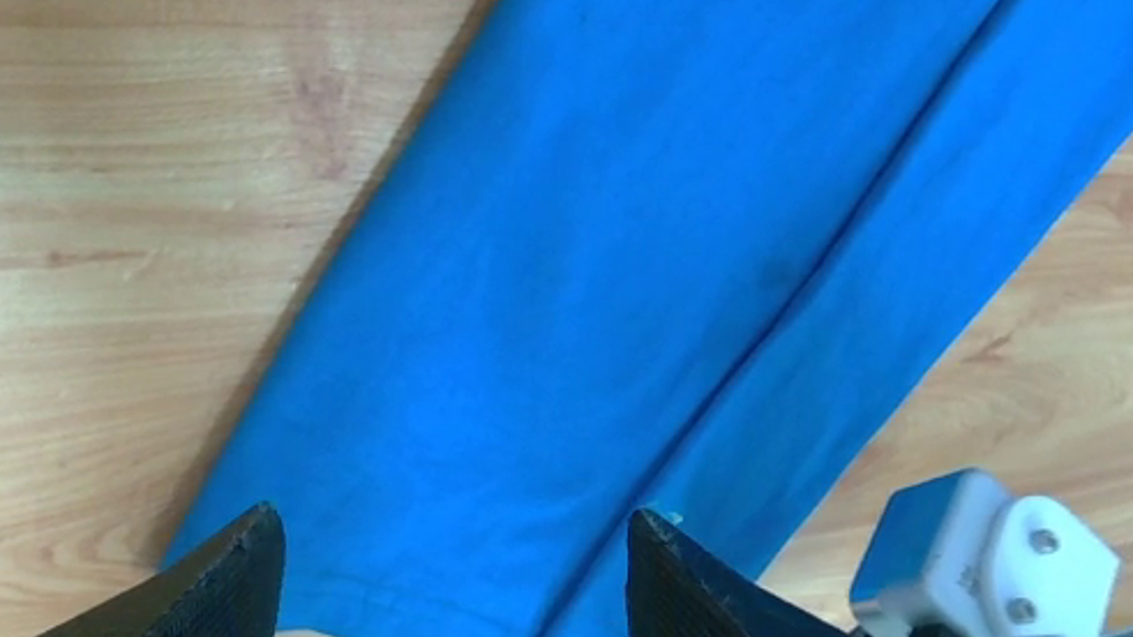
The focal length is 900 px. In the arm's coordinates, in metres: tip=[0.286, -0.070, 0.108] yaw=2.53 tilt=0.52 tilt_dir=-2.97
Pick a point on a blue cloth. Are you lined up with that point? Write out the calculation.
Blue cloth: pixel (783, 98)
Spot straight below the gripper: (308, 318)
Error right in the picture ≈ 0.137 m
Error up in the picture ≈ 0.047 m
Picture right, in the arm's axes = (cos(yaw), sin(yaw)) = (cos(2.53), sin(2.53)) = (-0.819, 0.574)
Picture up, in the arm's axes = (-sin(yaw), cos(yaw)) = (-0.574, -0.819)
Move = error right * picture right + error up * picture up = 0.137 * (-0.819, 0.574) + 0.047 * (-0.574, -0.819) = (-0.139, 0.040) m
Goal = tip + move = (0.286, -0.070) + (-0.139, 0.040) = (0.147, -0.030) m
Length of the move = sqrt((-0.139)^2 + 0.040^2) = 0.145 m
Lined up (within 0.02 m)? 0.145 >= 0.02, so no
